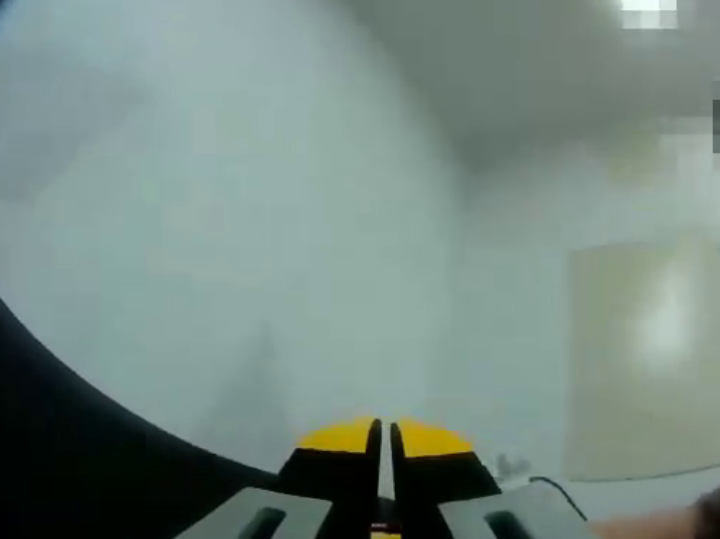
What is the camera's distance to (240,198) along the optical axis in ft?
2.153

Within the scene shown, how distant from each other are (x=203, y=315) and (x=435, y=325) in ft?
2.637

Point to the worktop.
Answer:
[16, 471]

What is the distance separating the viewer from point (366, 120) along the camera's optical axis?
102.1 cm

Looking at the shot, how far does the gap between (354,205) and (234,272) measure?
43.2 cm

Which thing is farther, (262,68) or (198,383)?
(262,68)

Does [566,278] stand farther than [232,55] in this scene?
Yes

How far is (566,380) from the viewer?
663 mm

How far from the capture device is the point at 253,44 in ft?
2.301

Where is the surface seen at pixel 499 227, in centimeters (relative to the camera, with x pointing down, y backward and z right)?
(-17.5, -115.4, 56.7)

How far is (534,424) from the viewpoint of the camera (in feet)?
2.135

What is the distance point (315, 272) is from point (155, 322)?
416 millimetres

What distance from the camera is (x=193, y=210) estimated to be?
56.9 cm

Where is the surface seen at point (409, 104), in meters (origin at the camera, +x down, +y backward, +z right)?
(-0.759, -1.249, 0.214)

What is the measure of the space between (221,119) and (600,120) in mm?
1538

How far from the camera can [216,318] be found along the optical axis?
576mm

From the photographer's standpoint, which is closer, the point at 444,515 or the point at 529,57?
the point at 444,515

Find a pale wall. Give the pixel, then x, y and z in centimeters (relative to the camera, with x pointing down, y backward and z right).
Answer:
(206, 211), at (-12.5, -59.2, -33.2)

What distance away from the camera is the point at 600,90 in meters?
0.866
